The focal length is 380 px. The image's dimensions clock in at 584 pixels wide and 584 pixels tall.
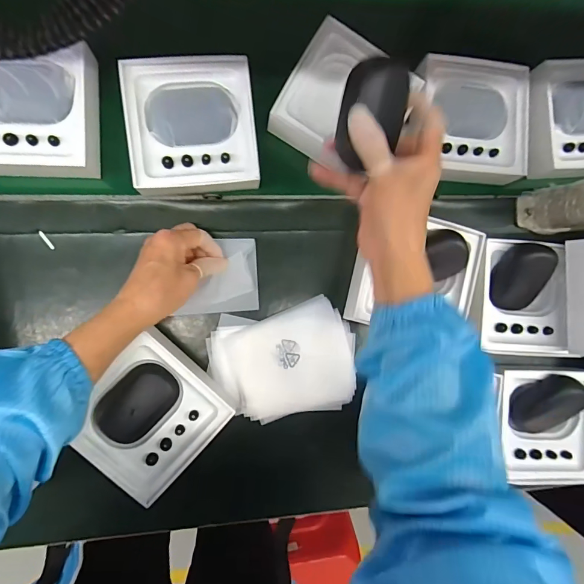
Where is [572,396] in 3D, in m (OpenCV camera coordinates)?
(0.326, 0.121, 0.446)

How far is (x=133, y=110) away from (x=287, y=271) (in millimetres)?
241

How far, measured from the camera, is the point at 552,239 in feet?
1.56

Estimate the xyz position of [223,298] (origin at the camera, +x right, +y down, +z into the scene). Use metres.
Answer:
(-0.077, 0.008, 0.432)

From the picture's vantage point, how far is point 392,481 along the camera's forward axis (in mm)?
304

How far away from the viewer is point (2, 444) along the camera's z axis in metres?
0.27

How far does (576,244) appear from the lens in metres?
0.44

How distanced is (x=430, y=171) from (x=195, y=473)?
48.9 centimetres

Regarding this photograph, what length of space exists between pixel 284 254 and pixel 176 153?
165 mm

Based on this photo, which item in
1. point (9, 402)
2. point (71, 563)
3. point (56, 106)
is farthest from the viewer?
point (71, 563)

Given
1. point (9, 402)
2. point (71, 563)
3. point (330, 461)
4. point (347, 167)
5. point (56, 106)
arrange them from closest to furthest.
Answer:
point (9, 402), point (347, 167), point (56, 106), point (71, 563), point (330, 461)

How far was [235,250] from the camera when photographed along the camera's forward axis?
1.414ft

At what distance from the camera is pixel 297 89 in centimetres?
43.3

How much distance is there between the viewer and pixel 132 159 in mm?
406

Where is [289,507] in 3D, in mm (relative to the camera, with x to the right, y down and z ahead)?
(-4, 314, 560)

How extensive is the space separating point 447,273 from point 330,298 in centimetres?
13.8

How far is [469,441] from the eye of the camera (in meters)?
0.29

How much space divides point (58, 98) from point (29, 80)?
0.03m

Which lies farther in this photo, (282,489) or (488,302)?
(282,489)

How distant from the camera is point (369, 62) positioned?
0.28 m

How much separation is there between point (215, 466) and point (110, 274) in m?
0.31

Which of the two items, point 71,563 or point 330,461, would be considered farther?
point 330,461
